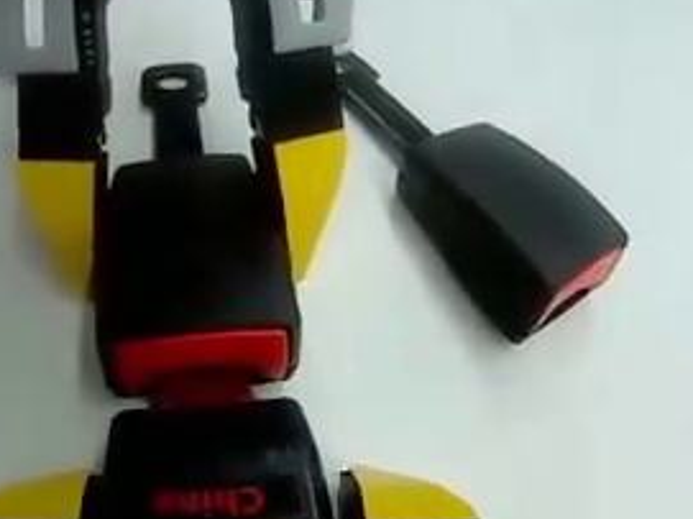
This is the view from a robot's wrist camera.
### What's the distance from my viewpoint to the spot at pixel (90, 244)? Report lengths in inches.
5.4 in

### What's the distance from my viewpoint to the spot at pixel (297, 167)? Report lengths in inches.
6.0 in

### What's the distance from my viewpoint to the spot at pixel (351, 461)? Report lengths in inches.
5.6 in

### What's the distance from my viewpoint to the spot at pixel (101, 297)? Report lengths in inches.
5.1 in

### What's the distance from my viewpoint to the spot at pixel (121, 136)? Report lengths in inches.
8.0 in

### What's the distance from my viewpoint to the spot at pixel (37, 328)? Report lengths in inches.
5.8 in

